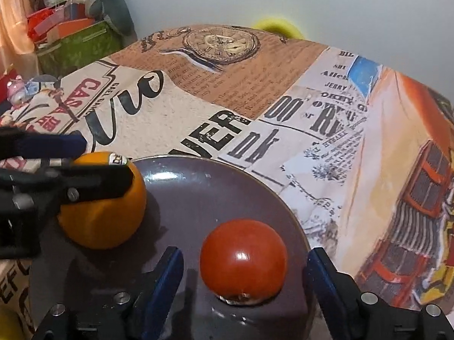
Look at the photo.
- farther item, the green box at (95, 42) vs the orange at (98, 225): the green box
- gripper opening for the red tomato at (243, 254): 4.4 centimetres
